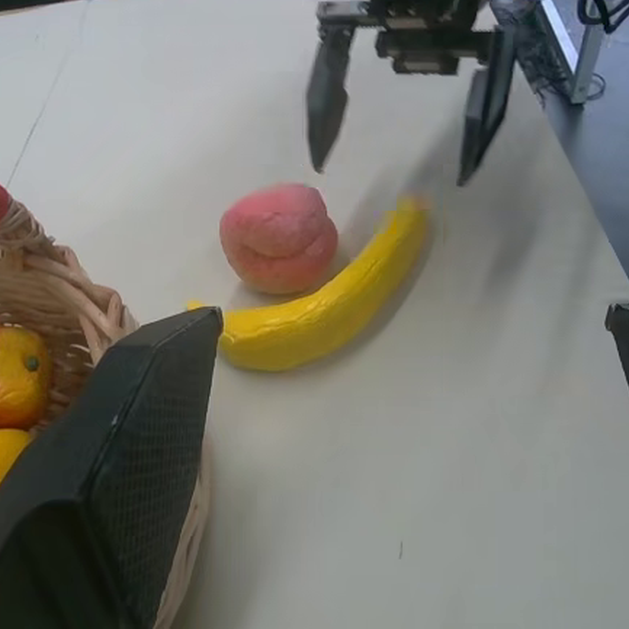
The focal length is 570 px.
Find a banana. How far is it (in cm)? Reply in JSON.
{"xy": [278, 337], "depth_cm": 28.5}
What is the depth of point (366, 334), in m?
0.299
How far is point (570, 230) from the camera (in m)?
0.331
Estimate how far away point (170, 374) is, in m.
0.076
